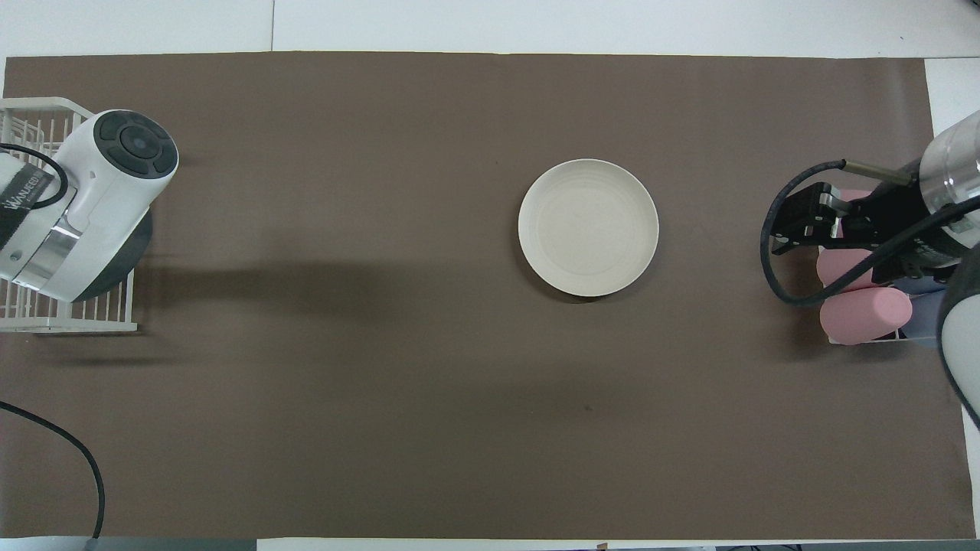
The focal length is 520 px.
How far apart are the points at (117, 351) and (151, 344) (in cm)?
5.6
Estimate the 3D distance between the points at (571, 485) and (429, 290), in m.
0.379
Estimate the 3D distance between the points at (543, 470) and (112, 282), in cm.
62.7
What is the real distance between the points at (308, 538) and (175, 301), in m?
0.431
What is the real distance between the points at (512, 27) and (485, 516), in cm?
81.4
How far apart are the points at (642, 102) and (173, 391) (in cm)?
90.5
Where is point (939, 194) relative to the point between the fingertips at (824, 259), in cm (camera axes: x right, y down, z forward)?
-4.6, -3.2, -17.7
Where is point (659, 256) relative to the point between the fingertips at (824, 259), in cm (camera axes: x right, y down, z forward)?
-2.8, -1.7, 38.1
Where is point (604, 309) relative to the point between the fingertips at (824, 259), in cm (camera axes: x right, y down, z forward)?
-12.1, 6.9, 36.9
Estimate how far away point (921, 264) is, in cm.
35.4
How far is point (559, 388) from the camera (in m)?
0.839
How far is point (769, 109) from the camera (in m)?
0.886
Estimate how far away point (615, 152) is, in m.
0.883
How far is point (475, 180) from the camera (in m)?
0.878
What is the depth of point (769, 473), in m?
0.819
